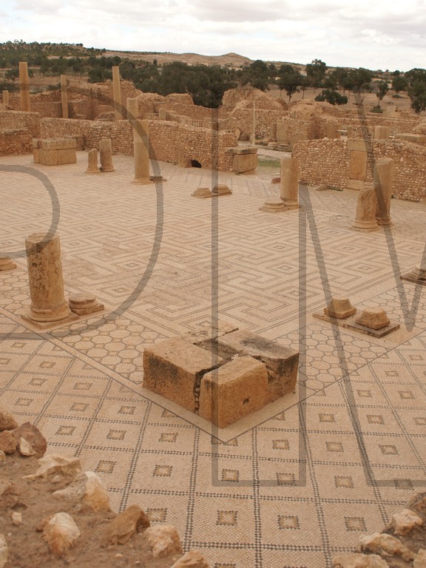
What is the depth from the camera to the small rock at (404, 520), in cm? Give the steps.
Edge pixels: (392, 530), (419, 515)
Real size across the line of sight ≈ 12.0 cm
Size in pixels = √((419 - 392)² + (530 - 515)²) = 31 px
Focal length ≈ 570 px
Distance = focal length · real size / size in pixels = 570 · 12.0 / 31 = 220.6 cm
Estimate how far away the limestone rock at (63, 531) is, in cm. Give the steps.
Edge pixels: (45, 543), (75, 522)
Real size across the line of sight ≈ 13.8 cm
Size in pixels = √((75 - 45)² + (543 - 522)²) = 37 px
Distance = focal length · real size / size in pixels = 570 · 13.8 / 37 = 212.6 cm
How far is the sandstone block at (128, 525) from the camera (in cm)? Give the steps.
Edge pixels: (101, 543), (145, 512)
Real size across the line of sight ≈ 20.7 cm
Size in pixels = √((145 - 101)² + (543 - 512)²) = 54 px
Distance = focal length · real size / size in pixels = 570 · 20.7 / 54 = 218.5 cm
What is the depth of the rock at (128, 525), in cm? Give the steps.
Edge pixels: (101, 543), (145, 512)
Real size across the line of sight ≈ 20.8 cm
Size in pixels = √((145 - 101)² + (543 - 512)²) = 54 px
Distance = focal length · real size / size in pixels = 570 · 20.8 / 54 = 219.6 cm
